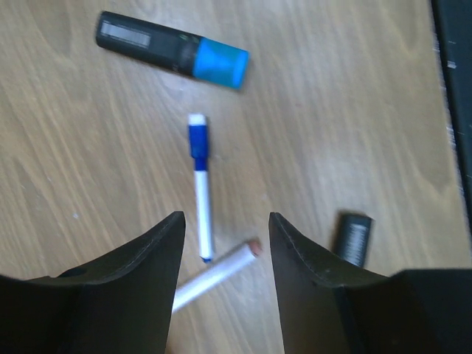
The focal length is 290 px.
The blue cap seen at x=220, y=63 measures 0.033m across.
The camera is separated from the blue-capped white marker seen at x=197, y=121 by 0.204m.
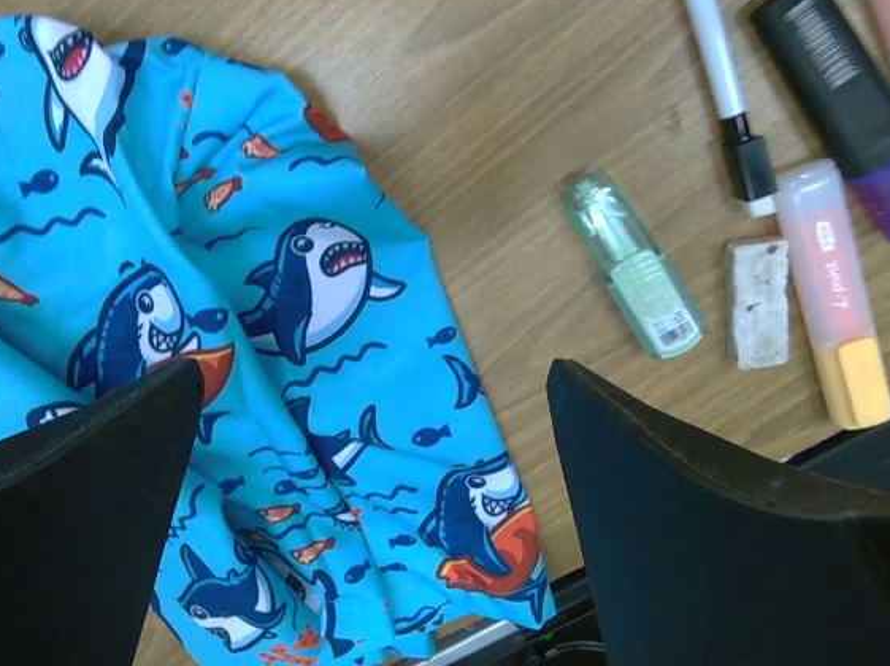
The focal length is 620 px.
The pale green pen measures 0.023m across.
The camera is separated from the shark-print cloth by 0.232m.
